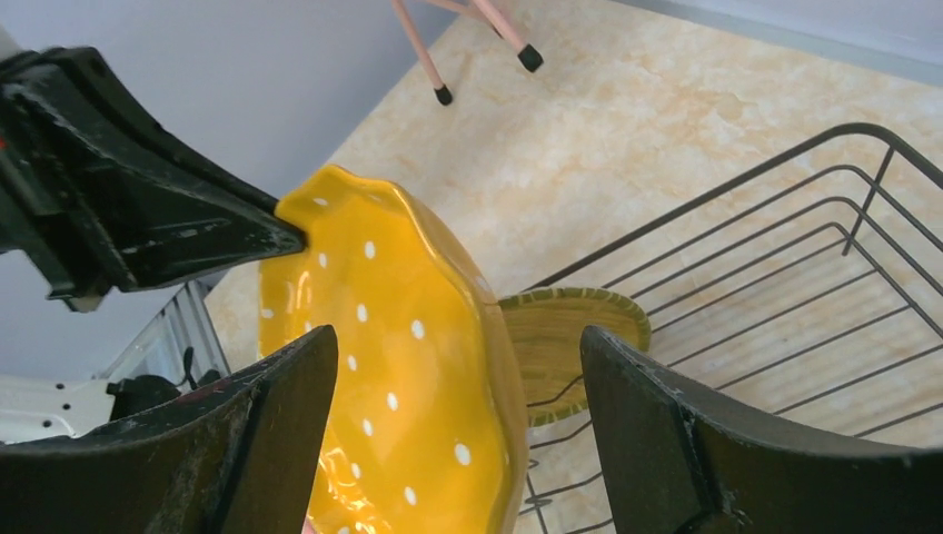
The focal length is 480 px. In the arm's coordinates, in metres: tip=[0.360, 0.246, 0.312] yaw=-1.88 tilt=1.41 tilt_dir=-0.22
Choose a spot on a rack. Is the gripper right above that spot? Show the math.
Rack: at (778, 279)
Where the gripper would land: (469, 344)
Error right in the image ≈ 0.139 m
Error up in the image ≈ 0.129 m
Image right, in the arm's axes = (cos(yaw), sin(yaw)) = (cos(-1.88), sin(-1.88)) = (-0.304, -0.953)
Image up, in the arm's axes = (-sin(yaw), cos(yaw)) = (0.953, -0.304)
Move = error right · image right + error up · image up = 0.139 · (-0.304, -0.953) + 0.129 · (0.953, -0.304) = (0.081, -0.172) m
Target = tip + move = (0.360, 0.246) + (0.081, -0.172) = (0.441, 0.074) m
Distance to move = √(0.081² + (-0.172)²) = 0.190 m
Lined up (within 0.02 m)? 0.190 ≥ 0.02, so no
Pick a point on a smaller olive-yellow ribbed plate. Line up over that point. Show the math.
Smaller olive-yellow ribbed plate: at (567, 335)
Where the gripper would land: (469, 344)
Error right in the image ≈ -0.016 m, after correcting for the viewing angle (in raw pixels, the point is right of the landing spot)
Error up in the image ≈ 0.075 m
Image right, in the arm's axes = (cos(yaw), sin(yaw)) = (cos(-1.88), sin(-1.88)) = (-0.304, -0.953)
Image up, in the arm's axes = (-sin(yaw), cos(yaw)) = (0.953, -0.304)
Move = error right · image right + error up · image up = -0.016 · (-0.304, -0.953) + 0.075 · (0.953, -0.304) = (0.076, -0.008) m
Target = tip + move = (0.360, 0.246) + (0.076, -0.008) = (0.436, 0.238) m
Distance to move = √(0.076² + (-0.008)²) = 0.076 m
Lined up already (within 0.02 m)? 0.076 ≥ 0.02, so no
